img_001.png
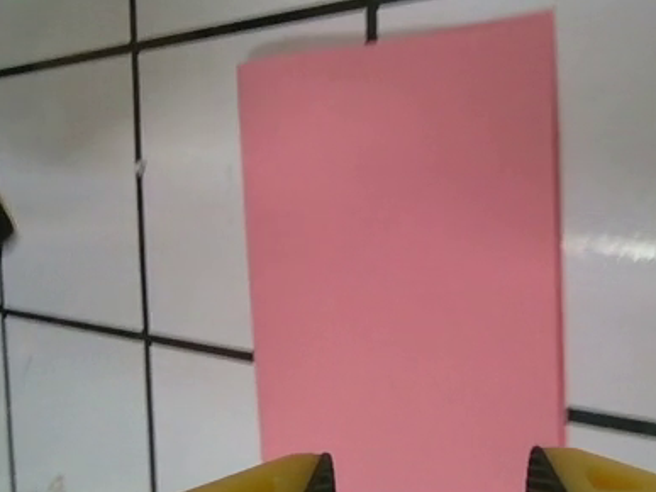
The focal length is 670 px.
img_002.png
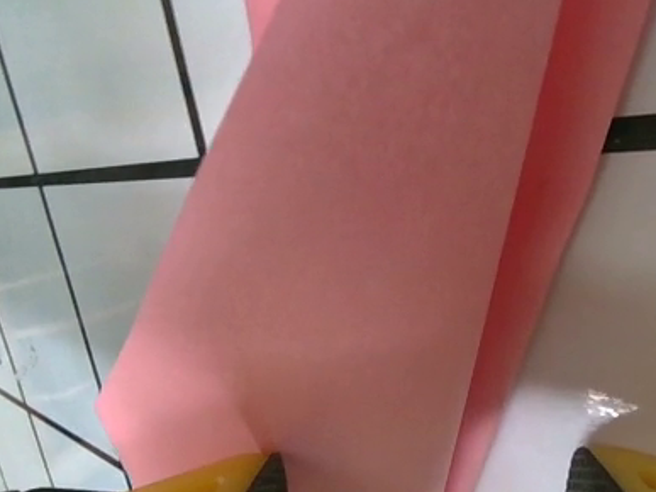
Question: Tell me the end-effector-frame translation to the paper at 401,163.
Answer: 0.004 meters left, 0.045 meters up and 0.005 meters forward

